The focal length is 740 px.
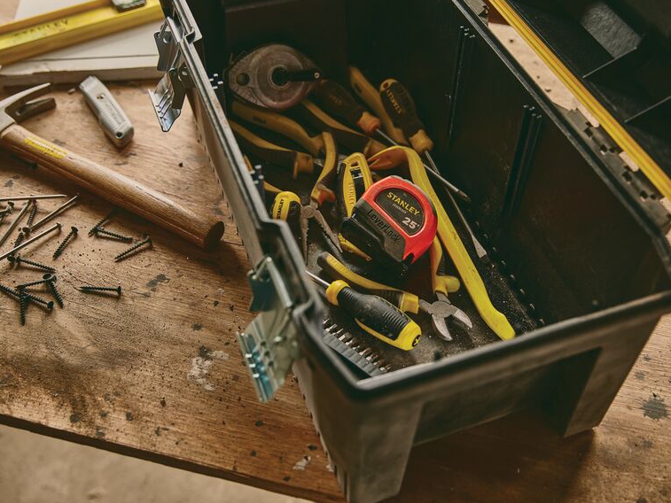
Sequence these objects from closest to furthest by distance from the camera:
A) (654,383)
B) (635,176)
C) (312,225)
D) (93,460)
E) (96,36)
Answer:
(635,176) < (654,383) < (312,225) < (96,36) < (93,460)

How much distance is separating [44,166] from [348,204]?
493 mm

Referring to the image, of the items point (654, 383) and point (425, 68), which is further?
point (425, 68)

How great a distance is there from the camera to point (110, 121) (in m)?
1.25

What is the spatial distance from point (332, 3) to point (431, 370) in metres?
0.83

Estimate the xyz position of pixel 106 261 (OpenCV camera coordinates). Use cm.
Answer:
(-34, 1, 109)

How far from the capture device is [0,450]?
181cm

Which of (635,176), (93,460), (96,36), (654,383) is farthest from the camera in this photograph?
(93,460)

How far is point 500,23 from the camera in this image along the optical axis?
4.94 feet

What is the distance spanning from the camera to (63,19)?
1.39 m

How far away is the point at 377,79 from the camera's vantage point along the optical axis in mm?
1386

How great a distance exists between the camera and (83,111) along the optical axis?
130cm

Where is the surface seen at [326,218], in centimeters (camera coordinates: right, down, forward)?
(-1, -5, 117)

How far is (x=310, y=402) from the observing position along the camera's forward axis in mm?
859

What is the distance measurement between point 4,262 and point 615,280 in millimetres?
841

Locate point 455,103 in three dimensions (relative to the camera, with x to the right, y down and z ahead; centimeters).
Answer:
(19, -23, 114)

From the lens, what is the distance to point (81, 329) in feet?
3.30

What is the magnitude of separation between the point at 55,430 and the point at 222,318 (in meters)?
0.26

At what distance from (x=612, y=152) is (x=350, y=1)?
2.12 ft

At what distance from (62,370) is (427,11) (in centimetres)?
76

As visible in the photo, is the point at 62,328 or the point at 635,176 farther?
the point at 62,328

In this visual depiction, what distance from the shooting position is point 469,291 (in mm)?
1041
